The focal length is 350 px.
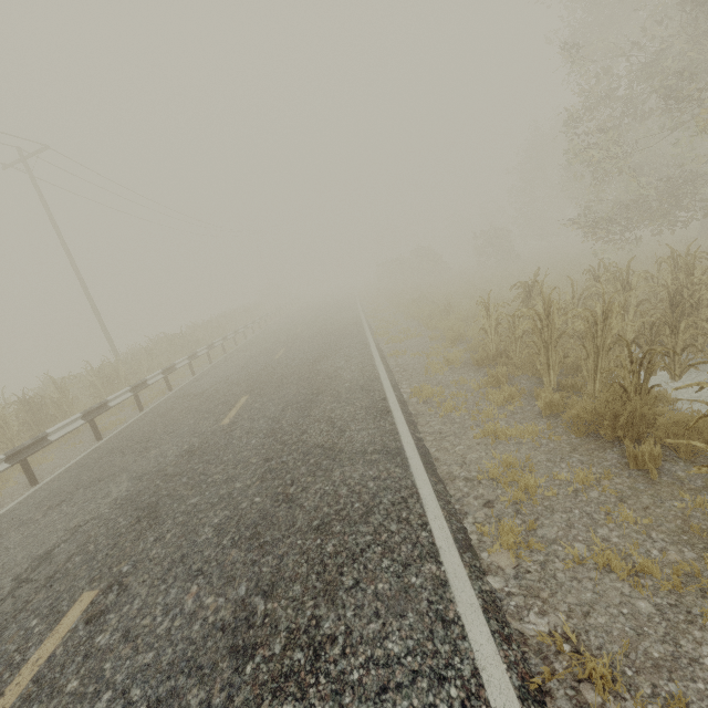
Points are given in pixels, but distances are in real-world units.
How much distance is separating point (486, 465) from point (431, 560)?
1.80m

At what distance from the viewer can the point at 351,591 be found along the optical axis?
9.95 feet

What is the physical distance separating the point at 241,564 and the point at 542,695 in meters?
2.67

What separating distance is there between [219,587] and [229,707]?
42.5 inches

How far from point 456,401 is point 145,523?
529cm

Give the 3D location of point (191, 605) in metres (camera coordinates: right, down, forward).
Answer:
(-1.47, 2.28, 3.20)

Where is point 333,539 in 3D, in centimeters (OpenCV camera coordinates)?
(-21, 192, 366)

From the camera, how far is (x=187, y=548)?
3.97 metres

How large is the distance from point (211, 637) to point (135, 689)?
549 mm

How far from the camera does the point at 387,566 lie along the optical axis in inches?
126

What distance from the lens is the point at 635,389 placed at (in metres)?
4.35

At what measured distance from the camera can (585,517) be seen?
3.47 metres

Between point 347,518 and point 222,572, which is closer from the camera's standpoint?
point 222,572

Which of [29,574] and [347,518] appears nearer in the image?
[347,518]

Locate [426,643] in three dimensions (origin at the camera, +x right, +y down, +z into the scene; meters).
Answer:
(0.52, 2.06, 2.52)

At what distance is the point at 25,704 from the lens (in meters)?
2.66

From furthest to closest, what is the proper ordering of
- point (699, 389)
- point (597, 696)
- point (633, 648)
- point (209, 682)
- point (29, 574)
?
1. point (29, 574)
2. point (699, 389)
3. point (209, 682)
4. point (633, 648)
5. point (597, 696)

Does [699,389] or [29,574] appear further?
[29,574]

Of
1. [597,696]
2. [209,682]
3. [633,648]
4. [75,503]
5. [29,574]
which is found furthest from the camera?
[75,503]
